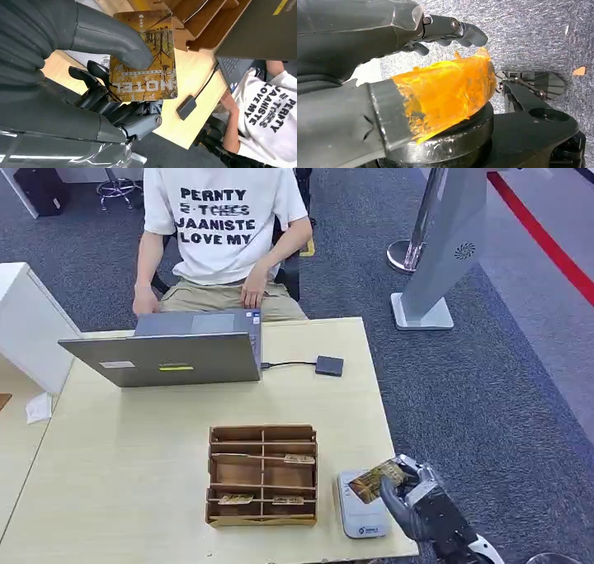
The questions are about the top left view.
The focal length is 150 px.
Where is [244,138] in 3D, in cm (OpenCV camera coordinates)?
(59.4, 33.0, 93.3)

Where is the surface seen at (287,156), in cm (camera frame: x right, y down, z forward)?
(72.9, 37.5, 79.2)

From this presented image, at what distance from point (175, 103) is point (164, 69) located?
0.40 m

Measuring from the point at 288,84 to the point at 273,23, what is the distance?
744 mm

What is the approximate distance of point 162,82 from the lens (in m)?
0.12

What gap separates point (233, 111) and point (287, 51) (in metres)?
0.61

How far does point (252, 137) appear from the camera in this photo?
909 millimetres

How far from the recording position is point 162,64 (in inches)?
4.69

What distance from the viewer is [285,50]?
33.5cm

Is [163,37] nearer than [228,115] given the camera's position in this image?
Yes

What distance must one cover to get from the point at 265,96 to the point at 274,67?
0.20m

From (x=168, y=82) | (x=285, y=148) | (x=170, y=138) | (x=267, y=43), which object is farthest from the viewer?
(x=285, y=148)

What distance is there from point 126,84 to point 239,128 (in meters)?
1.04

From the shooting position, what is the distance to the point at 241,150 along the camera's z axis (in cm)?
92.4

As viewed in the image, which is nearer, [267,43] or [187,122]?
[267,43]

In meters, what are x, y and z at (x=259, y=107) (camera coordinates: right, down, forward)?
(0.666, 0.137, 0.901)

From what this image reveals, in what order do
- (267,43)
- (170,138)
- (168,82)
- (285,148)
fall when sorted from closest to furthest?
(168,82) < (267,43) < (170,138) < (285,148)

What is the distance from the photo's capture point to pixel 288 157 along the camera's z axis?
790 millimetres

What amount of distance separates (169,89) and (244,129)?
40.55 inches

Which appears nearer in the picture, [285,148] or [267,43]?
[267,43]

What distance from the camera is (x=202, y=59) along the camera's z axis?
1.639 ft

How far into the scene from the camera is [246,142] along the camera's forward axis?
36.00 inches

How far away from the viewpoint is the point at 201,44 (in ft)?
0.94
